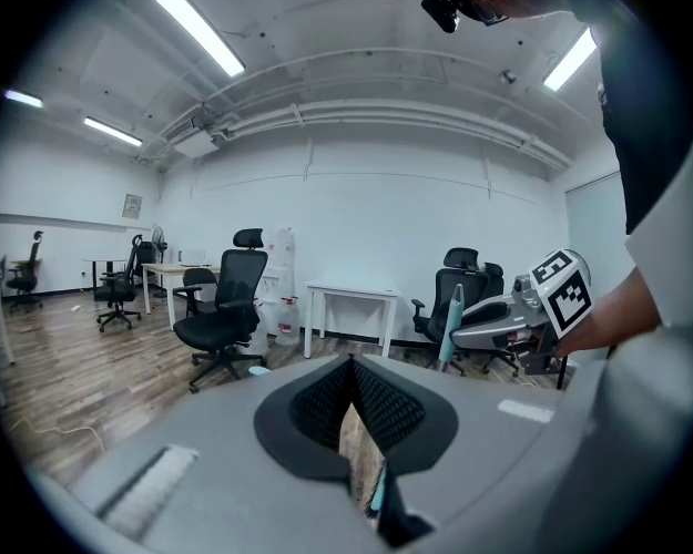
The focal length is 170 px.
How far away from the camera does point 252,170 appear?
2141mm

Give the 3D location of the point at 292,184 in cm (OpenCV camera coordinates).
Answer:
(-74.0, -125.8, 205.1)

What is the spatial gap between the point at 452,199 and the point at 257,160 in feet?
9.36

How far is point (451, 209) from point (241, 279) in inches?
93.40

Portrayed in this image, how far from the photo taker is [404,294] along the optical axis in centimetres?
192.2

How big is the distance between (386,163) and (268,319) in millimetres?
2442

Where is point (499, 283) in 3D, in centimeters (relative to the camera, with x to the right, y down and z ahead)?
(187.4, 7.6, 162.4)

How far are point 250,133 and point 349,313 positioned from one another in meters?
2.87

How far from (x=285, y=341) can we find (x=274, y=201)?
1839mm

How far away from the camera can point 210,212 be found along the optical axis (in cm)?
230.8

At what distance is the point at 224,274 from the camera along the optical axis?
1.30m

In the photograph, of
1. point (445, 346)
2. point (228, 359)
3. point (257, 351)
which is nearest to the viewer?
point (445, 346)

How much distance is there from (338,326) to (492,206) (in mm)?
2562

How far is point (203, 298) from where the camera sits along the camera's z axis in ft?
7.71

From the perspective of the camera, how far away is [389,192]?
1.87 m

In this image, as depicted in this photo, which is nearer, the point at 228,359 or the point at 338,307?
the point at 228,359

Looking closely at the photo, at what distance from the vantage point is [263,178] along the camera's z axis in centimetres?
211.6

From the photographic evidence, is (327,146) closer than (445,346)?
No

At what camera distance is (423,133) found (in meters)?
1.75

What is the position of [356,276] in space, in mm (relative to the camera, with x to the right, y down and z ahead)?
(119, -7, 1994)

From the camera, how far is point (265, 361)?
52.41 inches

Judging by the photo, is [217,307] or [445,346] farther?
[217,307]

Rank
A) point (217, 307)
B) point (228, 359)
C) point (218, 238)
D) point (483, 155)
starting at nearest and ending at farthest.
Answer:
point (228, 359), point (217, 307), point (483, 155), point (218, 238)
